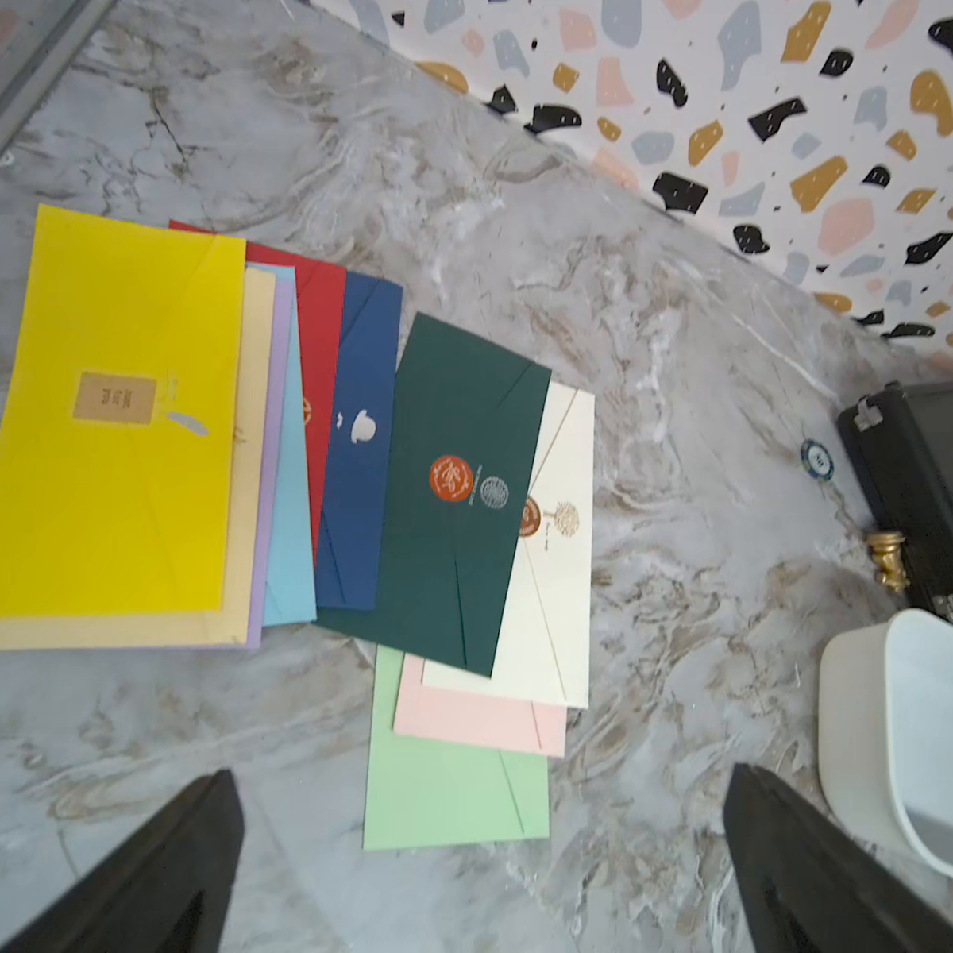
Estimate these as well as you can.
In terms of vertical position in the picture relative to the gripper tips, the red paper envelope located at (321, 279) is further up.
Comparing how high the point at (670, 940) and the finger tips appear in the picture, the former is lower.
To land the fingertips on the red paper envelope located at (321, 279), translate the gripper 11 centimeters to the left, 4 centimeters up and 33 centimeters forward.
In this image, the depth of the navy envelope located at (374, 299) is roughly 38 centimeters.
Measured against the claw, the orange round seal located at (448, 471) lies left.
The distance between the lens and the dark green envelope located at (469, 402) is 38 centimeters.
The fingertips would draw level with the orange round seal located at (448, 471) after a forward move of 27 centimeters.
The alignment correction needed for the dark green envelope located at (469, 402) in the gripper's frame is 1 centimeter to the left and 3 centimeters down.
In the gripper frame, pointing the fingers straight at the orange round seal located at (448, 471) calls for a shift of 2 centimeters to the left and 6 centimeters down.
